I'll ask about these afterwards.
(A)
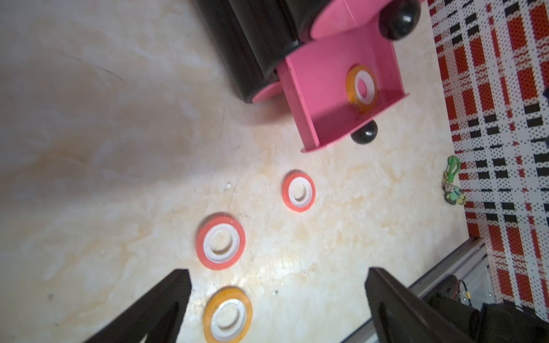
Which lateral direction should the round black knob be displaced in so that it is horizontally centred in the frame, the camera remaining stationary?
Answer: left
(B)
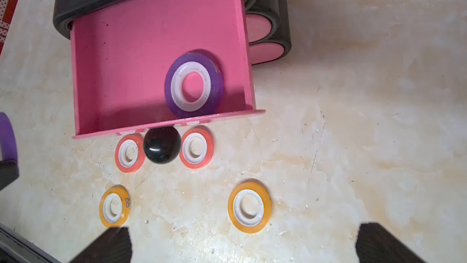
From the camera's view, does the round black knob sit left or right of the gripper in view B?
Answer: left
